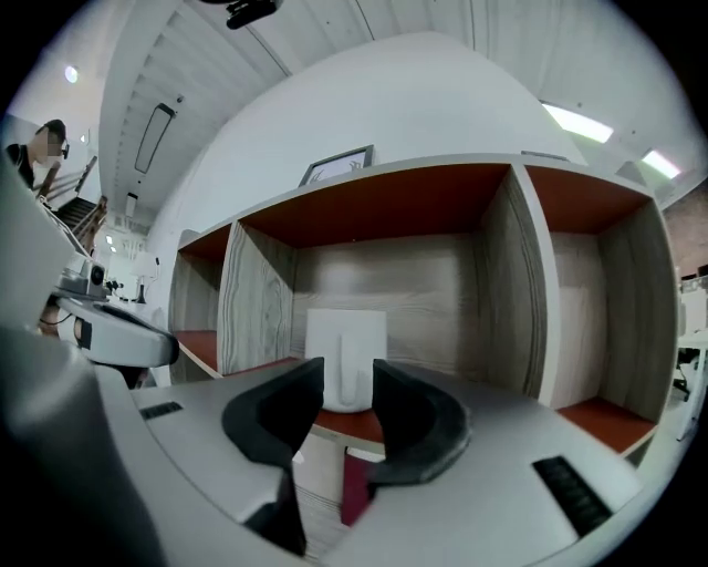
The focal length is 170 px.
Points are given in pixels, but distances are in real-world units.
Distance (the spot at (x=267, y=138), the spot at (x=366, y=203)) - 65.4cm
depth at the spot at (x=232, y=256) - 18.8cm
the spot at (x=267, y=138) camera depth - 48.1cm
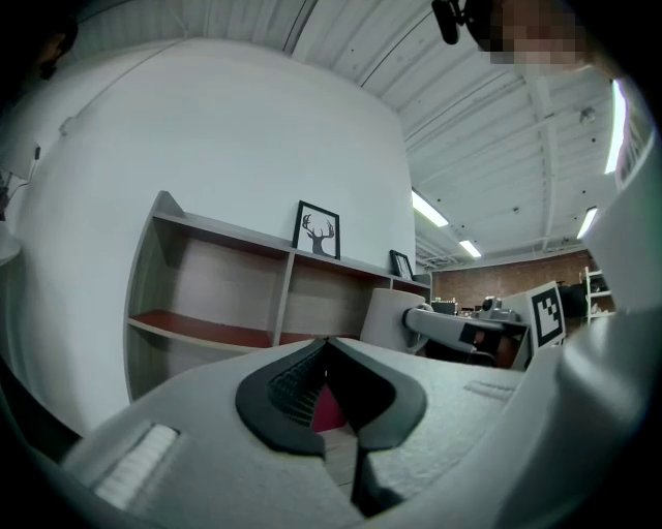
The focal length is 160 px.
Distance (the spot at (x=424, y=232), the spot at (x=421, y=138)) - 224.5cm
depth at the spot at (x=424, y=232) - 313.6cm
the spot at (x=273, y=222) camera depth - 43.7cm
